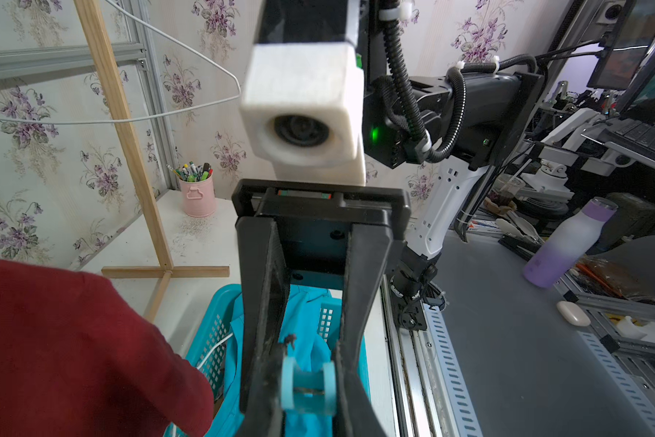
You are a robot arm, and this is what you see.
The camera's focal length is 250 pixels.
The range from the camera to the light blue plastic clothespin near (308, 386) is 7.2 cm.
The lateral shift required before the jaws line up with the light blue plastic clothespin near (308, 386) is 0.1 cm to the left.
